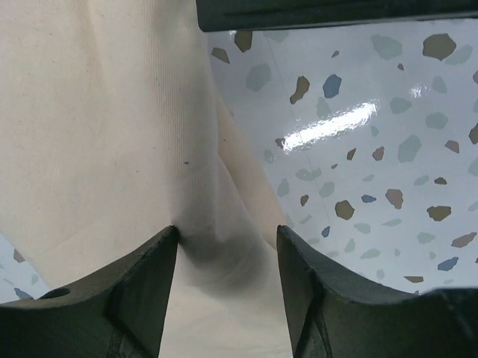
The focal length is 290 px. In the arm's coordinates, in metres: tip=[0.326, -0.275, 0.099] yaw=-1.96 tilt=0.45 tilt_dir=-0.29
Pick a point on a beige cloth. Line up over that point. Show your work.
Beige cloth: pixel (116, 151)
Spot straight below the gripper: (227, 229)
Offset right in the picture: about -0.055 m
Offset up in the picture: about 0.038 m
Picture right, in the arm's axes = (cos(yaw), sin(yaw)) = (cos(-1.96), sin(-1.96)) = (-0.379, -0.925)
Picture up, in the arm's axes = (-sin(yaw), cos(yaw)) = (0.925, -0.379)
Move = offset right * picture right + offset up * picture up = -0.055 * (-0.379, -0.925) + 0.038 * (0.925, -0.379) = (0.056, 0.036) m
Goal = tip + move = (0.326, -0.275) + (0.056, 0.036) = (0.382, -0.239) m
Distance to move = sqrt(0.056^2 + 0.036^2) = 0.067 m
Lined up already (within 0.02 m)? 0.067 >= 0.02, so no
